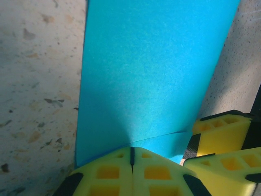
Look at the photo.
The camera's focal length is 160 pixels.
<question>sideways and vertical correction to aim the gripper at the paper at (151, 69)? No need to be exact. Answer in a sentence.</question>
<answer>Shift it 0in right and 2in up.</answer>
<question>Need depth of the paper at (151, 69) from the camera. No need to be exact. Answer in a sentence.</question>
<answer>The camera is 3in from the paper at (151, 69).</answer>
